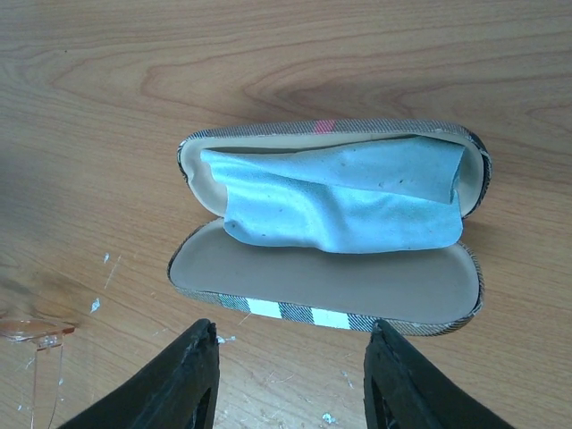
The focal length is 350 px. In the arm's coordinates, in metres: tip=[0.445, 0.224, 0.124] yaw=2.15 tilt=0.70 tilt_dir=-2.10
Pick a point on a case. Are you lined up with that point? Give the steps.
Case: pixel (425, 292)
Spot straight below the gripper: (342, 304)
Offset right in the picture: about 0.034 m
Offset up in the picture: about 0.005 m
Picture right, in the arm's axes = (cos(yaw), sin(yaw)) = (cos(2.15), sin(2.15)) = (-0.547, 0.837)
Picture up, in the arm's axes = (-sin(yaw), cos(yaw)) = (-0.837, -0.547)
Move = offset right * picture right + offset up * picture up = 0.034 * (-0.547, 0.837) + 0.005 * (-0.837, -0.547) = (-0.023, 0.026) m
Target = tip + move = (0.445, 0.224) + (-0.023, 0.026) = (0.422, 0.250) m
Distance to move = sqrt((-0.023)^2 + 0.026^2) = 0.035 m
Lined up (within 0.02 m)? 0.035 >= 0.02, so no
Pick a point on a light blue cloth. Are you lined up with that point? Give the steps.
Light blue cloth: pixel (370, 197)
Spot straight below the gripper: (342, 304)
Offset right in the picture: about 0.010 m
Offset up in the picture: about 0.052 m
Picture right, in the arm's axes = (cos(yaw), sin(yaw)) = (cos(2.15), sin(2.15)) = (-0.547, 0.837)
Picture up, in the arm's axes = (-sin(yaw), cos(yaw)) = (-0.837, -0.547)
Move = offset right * picture right + offset up * picture up = 0.010 * (-0.547, 0.837) + 0.052 * (-0.837, -0.547) = (-0.049, -0.020) m
Target = tip + move = (0.445, 0.224) + (-0.049, -0.020) = (0.396, 0.204) m
Distance to move = sqrt((-0.049)^2 + (-0.020)^2) = 0.053 m
Lined up (within 0.02 m)? 0.053 >= 0.02, so no
